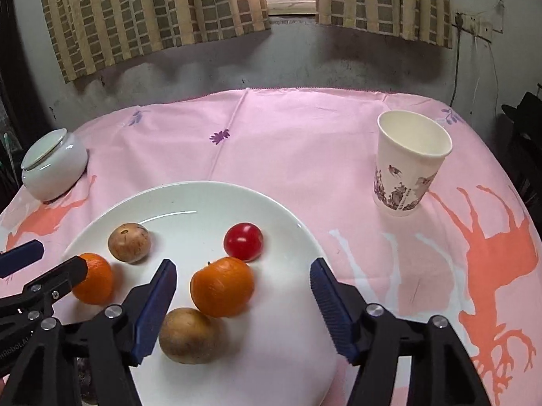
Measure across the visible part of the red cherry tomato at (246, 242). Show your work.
Physical size ≈ 3.2 cm
Opposite edges: (225, 234), (263, 248)
Size in the image = √((263 - 225)² + (248 - 234)²) = 40 px
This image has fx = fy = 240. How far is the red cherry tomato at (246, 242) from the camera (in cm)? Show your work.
Depth = focal length × physical size / size in the image = 240 × 3.2 / 40 = 19.2 cm
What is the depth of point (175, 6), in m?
0.50
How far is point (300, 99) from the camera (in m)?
0.37
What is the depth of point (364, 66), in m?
0.68
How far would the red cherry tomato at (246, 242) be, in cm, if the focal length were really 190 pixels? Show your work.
Depth = focal length × physical size / size in the image = 190 × 3.2 / 40 = 15.2 cm
